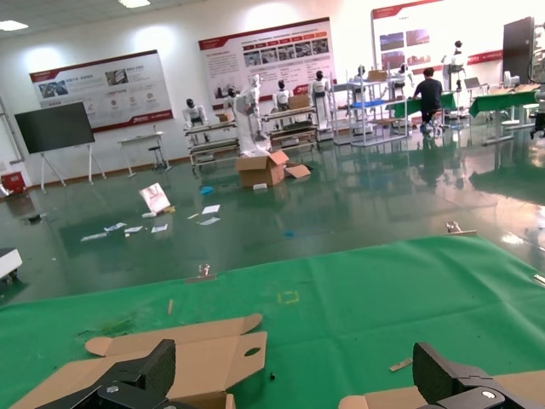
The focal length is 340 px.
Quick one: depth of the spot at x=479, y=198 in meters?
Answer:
The depth of the spot at x=479, y=198 is 3.02 meters.
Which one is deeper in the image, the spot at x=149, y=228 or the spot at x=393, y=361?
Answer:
Out of the spot at x=393, y=361 and the spot at x=149, y=228, the one further from the camera is the spot at x=149, y=228.
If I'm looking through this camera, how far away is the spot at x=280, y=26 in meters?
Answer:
The spot at x=280, y=26 appears at a camera distance of 5.89 meters.
